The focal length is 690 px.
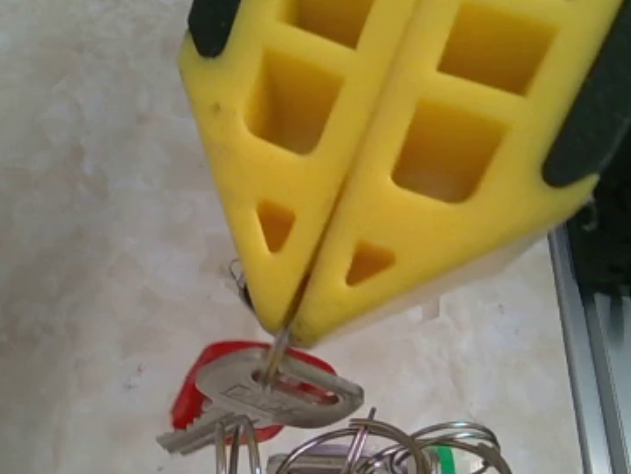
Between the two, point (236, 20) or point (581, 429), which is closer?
point (236, 20)

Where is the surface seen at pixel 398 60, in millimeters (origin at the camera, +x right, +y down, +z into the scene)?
(9, -20, 82)

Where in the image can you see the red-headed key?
(192, 401)

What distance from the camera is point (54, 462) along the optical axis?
11.34 inches

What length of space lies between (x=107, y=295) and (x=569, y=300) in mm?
251

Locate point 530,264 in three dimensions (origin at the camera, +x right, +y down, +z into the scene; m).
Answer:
(0.121, 0.016, 0.408)

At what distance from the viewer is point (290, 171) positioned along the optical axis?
85 millimetres

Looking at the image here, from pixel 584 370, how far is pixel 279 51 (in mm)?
329

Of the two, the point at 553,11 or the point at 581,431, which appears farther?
the point at 581,431

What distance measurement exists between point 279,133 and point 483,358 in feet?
0.950

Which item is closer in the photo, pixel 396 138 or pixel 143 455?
pixel 396 138

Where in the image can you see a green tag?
(445,469)

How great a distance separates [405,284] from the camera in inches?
3.32

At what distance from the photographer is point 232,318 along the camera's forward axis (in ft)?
1.162

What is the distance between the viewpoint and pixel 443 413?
33.6 centimetres

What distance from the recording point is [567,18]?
79 millimetres

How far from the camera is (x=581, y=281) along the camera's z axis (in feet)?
1.318

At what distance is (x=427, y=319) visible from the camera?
1.219ft
